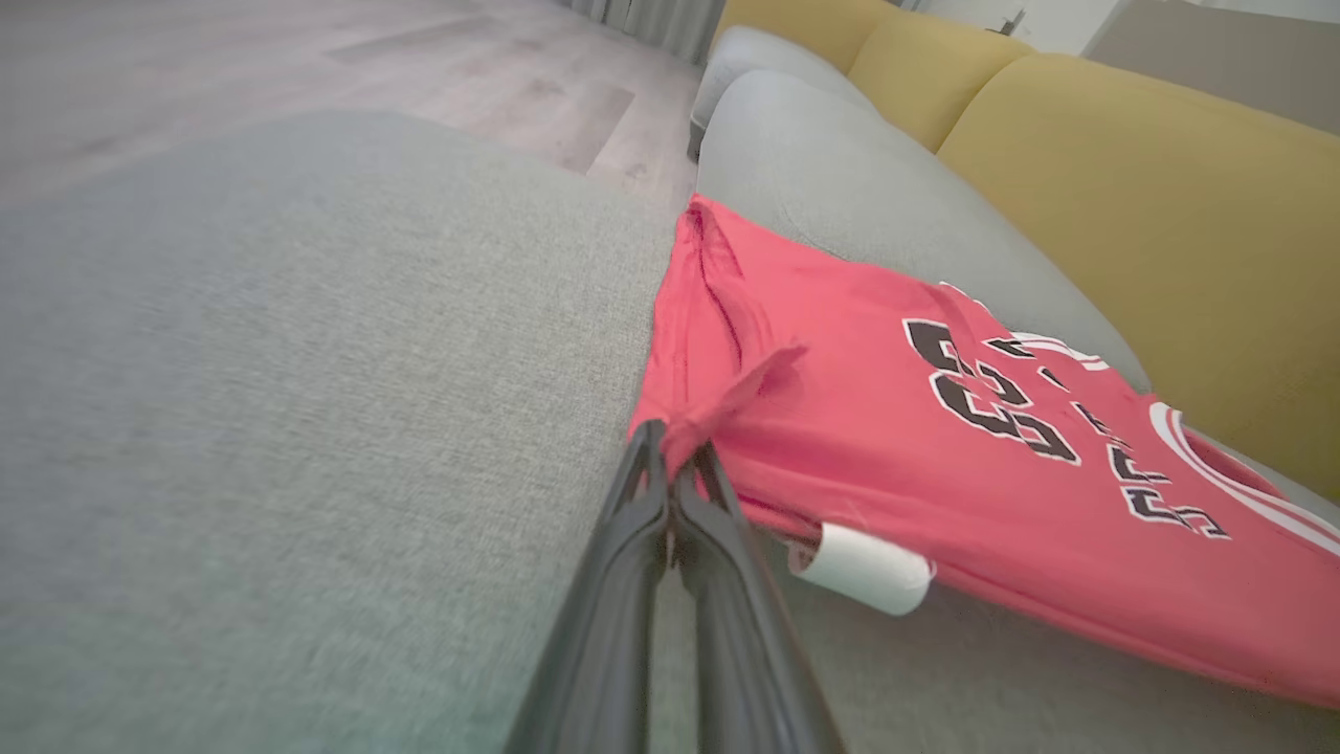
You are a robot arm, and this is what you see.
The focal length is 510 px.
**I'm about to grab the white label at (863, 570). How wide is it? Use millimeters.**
15 millimetres

